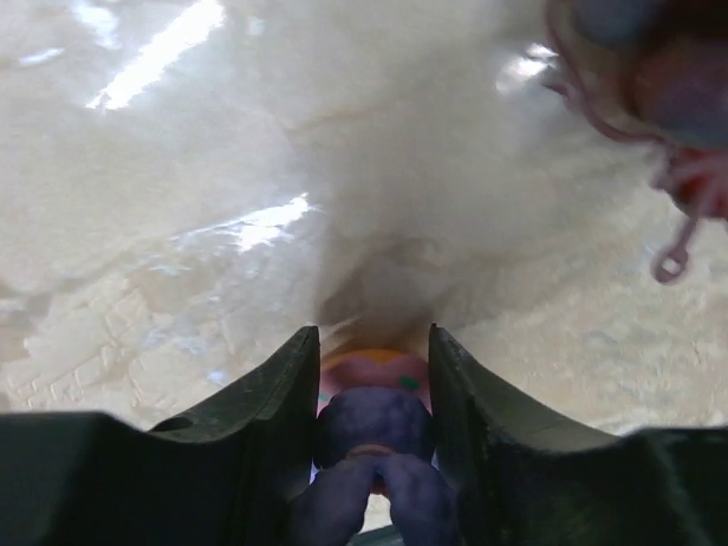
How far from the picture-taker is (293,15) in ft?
0.345

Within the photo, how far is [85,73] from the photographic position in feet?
0.382

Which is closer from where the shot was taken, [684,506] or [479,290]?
[684,506]

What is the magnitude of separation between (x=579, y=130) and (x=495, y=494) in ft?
0.300

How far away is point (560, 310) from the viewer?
0.146 meters

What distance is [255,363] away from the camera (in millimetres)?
170

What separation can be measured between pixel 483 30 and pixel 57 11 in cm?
9.8

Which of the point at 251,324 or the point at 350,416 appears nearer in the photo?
the point at 350,416

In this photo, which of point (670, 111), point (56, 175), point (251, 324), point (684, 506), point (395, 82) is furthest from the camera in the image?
point (251, 324)

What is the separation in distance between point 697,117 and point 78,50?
130mm

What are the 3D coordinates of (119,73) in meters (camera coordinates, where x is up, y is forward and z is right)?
(0.049, 0.116, -0.060)

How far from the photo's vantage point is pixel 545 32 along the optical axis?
0.102 meters

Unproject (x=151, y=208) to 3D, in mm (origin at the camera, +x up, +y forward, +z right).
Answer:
(19, 137, -62)

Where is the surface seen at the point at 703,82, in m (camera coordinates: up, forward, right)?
(0.026, 0.061, 0.046)

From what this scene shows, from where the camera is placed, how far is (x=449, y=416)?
98mm

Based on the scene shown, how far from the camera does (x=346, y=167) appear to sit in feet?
0.409

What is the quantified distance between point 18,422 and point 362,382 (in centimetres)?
10.7

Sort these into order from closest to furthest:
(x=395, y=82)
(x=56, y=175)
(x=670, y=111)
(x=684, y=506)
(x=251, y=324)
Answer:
(x=684, y=506) → (x=670, y=111) → (x=395, y=82) → (x=56, y=175) → (x=251, y=324)

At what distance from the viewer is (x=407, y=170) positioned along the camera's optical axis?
12.4 centimetres

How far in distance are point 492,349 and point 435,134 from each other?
3.05 inches

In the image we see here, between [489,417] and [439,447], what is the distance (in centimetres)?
4.5

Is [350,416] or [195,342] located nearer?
[350,416]

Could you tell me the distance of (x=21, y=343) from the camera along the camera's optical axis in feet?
0.570
